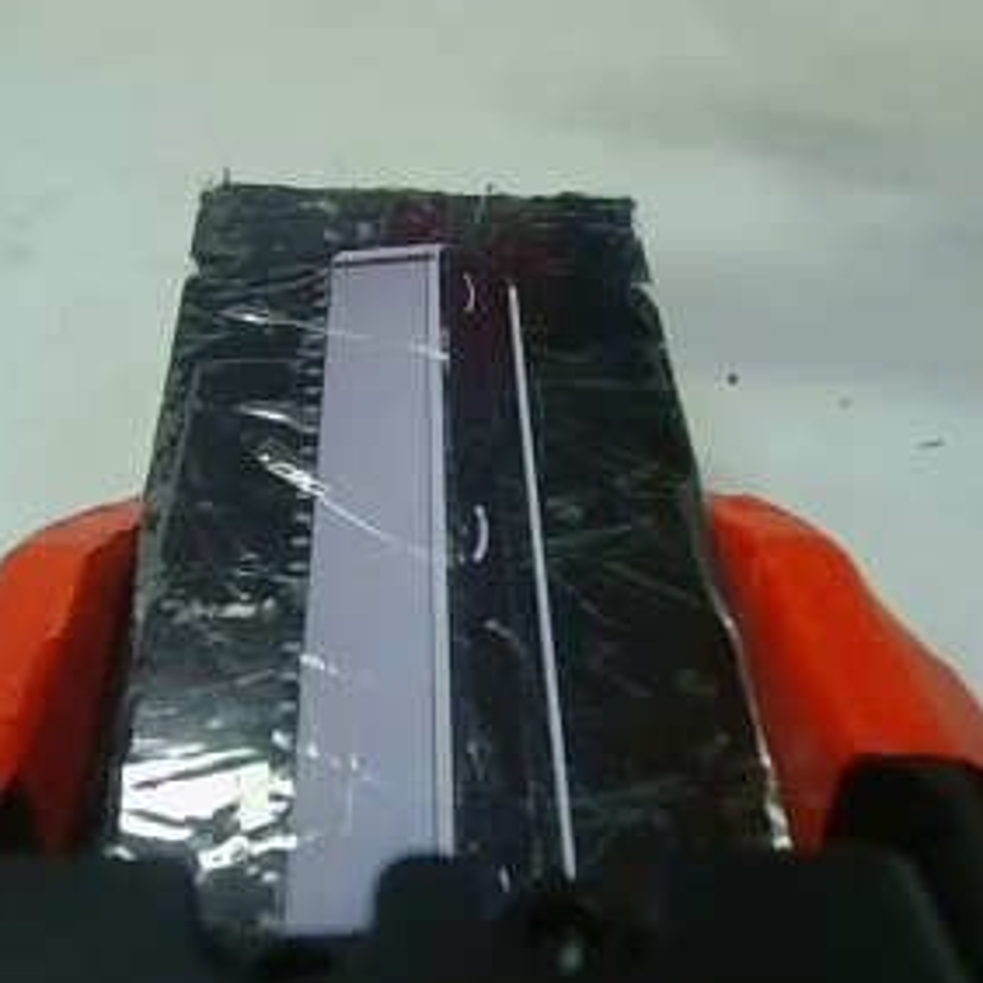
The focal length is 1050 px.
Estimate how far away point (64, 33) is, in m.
0.211
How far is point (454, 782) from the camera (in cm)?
9.1
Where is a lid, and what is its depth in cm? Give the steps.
Pixel: (433, 559)
Edges: (137, 559), (709, 559)
Apparent size = 709 - 137 = 572 px
Physical size ≈ 5.8 cm
Depth = focal length × physical size / apparent size = 1050 × 5.8 / 572 = 10.6 cm
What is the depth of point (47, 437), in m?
0.139
